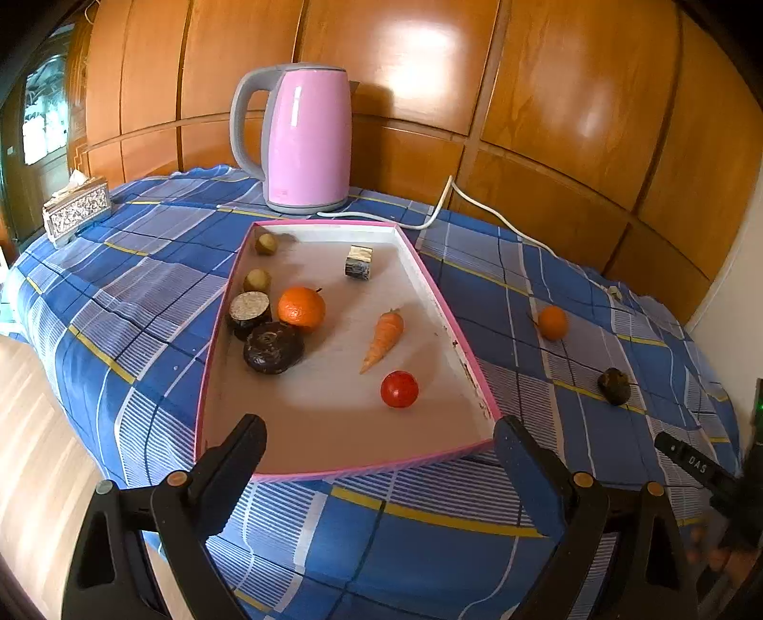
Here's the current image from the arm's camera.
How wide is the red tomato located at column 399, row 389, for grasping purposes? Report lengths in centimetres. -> Something like 2.6 centimetres.
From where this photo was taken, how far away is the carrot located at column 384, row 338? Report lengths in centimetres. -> Its depth is about 22.8 centimetres.
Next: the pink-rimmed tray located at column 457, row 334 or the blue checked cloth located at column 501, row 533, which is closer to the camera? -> Closer: the blue checked cloth
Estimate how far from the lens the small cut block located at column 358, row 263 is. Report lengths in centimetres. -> Its depth is about 28.5 centimetres.
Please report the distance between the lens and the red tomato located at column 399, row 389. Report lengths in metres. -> 0.188 metres or so.
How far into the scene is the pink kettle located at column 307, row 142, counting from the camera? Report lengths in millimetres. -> About 343 millimetres.
